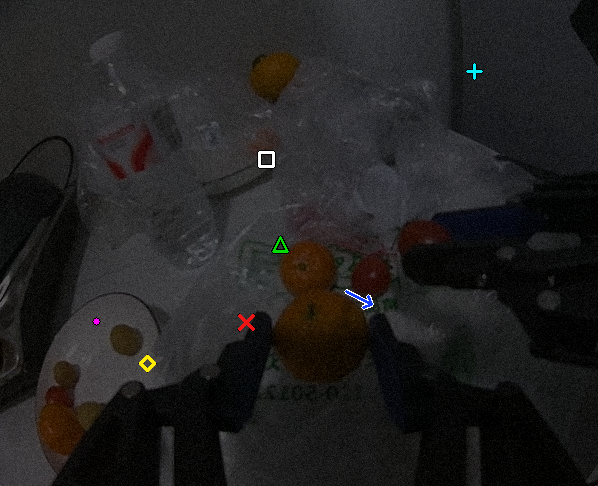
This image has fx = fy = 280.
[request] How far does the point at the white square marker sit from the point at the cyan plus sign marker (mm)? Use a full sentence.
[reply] A straight line from the point at the cyan plus sign marker to the point at the white square marker would be 448 millimeters long.
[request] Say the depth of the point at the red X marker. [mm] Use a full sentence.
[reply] In camera coordinates, the point at the red X marker has a depth of 189 millimeters.
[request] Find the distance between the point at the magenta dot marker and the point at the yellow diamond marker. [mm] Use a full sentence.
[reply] The straight-line distance between the point at the magenta dot marker and the point at the yellow diamond marker is 80 millimeters.
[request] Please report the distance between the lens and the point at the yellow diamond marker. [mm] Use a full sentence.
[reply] The distance between the lens and the point at the yellow diamond marker is 176 millimeters.
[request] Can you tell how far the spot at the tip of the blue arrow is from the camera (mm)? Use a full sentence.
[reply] From the look of it, the spot at the tip of the blue arrow is 187 millimeters from the camera.
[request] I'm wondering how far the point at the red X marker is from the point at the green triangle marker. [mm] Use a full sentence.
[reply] Going straight from the point at the green triangle marker to the point at the red X marker covers 69 millimeters.
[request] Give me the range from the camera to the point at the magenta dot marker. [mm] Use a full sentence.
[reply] The point at the magenta dot marker is at a depth of 200 millimeters.
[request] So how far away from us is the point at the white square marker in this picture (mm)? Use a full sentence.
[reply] The distance between the lens and the point at the white square marker is 325 millimeters.
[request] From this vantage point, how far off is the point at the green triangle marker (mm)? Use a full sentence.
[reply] The depth of the point at the green triangle marker is 221 millimeters.
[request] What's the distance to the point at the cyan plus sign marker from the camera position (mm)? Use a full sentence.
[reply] The estimated depth of the point at the cyan plus sign marker from the camera is 374 millimeters.
